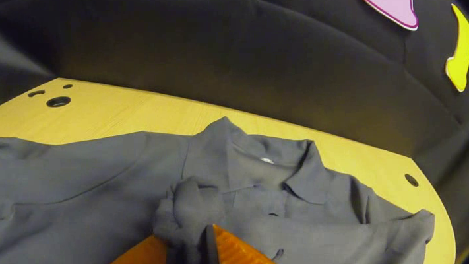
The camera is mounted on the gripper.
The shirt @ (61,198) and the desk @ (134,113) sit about 23.3 cm from each other.
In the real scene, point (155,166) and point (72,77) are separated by 40.5 cm, point to point.
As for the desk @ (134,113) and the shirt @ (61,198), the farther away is the desk.
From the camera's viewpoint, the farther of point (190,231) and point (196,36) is point (196,36).
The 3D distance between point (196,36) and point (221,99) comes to 15.7 cm.
